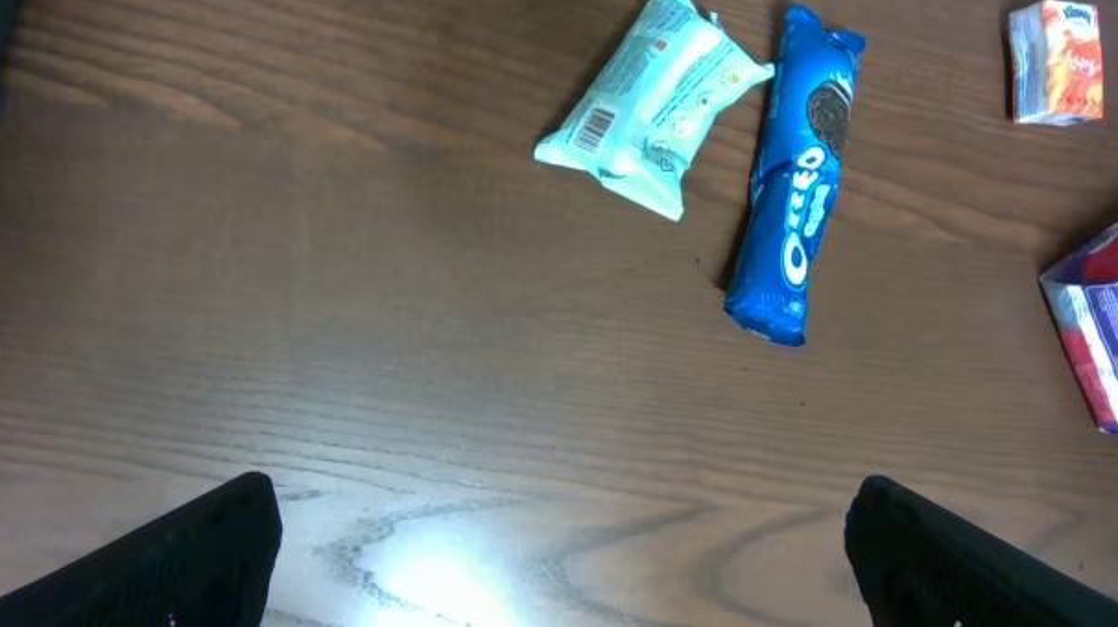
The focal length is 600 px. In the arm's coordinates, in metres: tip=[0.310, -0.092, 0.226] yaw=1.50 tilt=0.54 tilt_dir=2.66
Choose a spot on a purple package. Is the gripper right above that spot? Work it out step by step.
Purple package: pixel (1094, 284)
Where the gripper would land: (456, 371)
Offset right in the image: about 0.387 m
Offset up in the image: about 0.054 m
Image right, in the arm's axes = (cos(yaw), sin(yaw)) = (cos(1.50), sin(1.50)) = (0.071, 0.997)
Image up, in the arm's axes = (-sin(yaw), cos(yaw)) = (-0.997, 0.071)
Move = offset right * image right + offset up * image up = 0.387 * (0.071, 0.997) + 0.054 * (-0.997, 0.071) = (-0.026, 0.390) m
New position = tip + move = (0.310, -0.092) + (-0.026, 0.390) = (0.284, 0.298) m
Length of the move = sqrt((-0.026)^2 + 0.390^2) = 0.391 m
Lined up (within 0.02 m)? 0.391 >= 0.02, so no
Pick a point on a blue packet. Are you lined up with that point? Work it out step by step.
Blue packet: pixel (796, 176)
Where the gripper would land: (456, 371)
Offset right in the image: about 0.183 m
Offset up in the image: about 0.110 m
Image right, in the arm's axes = (cos(yaw), sin(yaw)) = (cos(1.50), sin(1.50)) = (0.071, 0.997)
Image up, in the arm's axes = (-sin(yaw), cos(yaw)) = (-0.997, 0.071)
Move = offset right * image right + offset up * image up = 0.183 * (0.071, 0.997) + 0.110 * (-0.997, 0.071) = (-0.097, 0.190) m
New position = tip + move = (0.310, -0.092) + (-0.097, 0.190) = (0.213, 0.098) m
Length of the move = sqrt((-0.097)^2 + 0.190^2) = 0.213 m
Lined up (within 0.02 m)? 0.213 >= 0.02, so no
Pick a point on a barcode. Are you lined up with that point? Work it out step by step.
Barcode: pixel (594, 128)
Where the gripper would land: (456, 371)
Offset right in the image: about 0.066 m
Offset up in the image: about 0.128 m
Image right, in the arm's axes = (cos(yaw), sin(yaw)) = (cos(1.50), sin(1.50)) = (0.071, 0.997)
Image up, in the arm's axes = (-sin(yaw), cos(yaw)) = (-0.997, 0.071)
Move = offset right * image right + offset up * image up = 0.066 * (0.071, 0.997) + 0.128 * (-0.997, 0.071) = (-0.123, 0.075) m
New position = tip + move = (0.310, -0.092) + (-0.123, 0.075) = (0.187, -0.017) m
Length of the move = sqrt((-0.123)^2 + 0.075^2) = 0.144 m
Lined up (within 0.02 m)? 0.144 >= 0.02, so no
